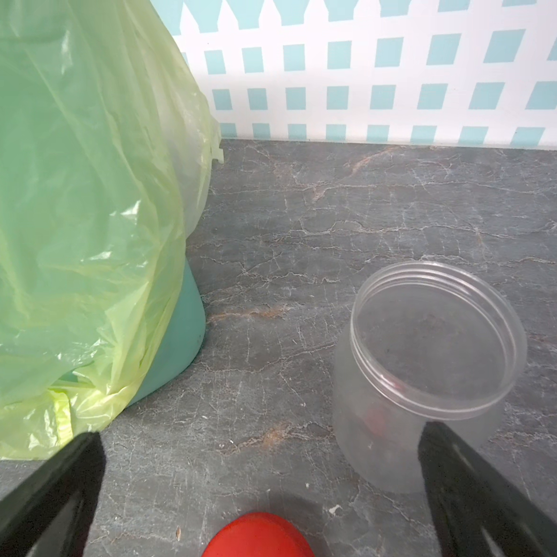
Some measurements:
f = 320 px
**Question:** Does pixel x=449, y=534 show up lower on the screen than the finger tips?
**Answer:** Yes.

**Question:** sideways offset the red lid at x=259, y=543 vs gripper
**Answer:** 2 mm to the right.

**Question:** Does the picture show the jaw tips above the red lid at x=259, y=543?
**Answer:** Yes.

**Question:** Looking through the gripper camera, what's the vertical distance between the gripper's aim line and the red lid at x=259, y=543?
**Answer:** Jog 109 mm down.

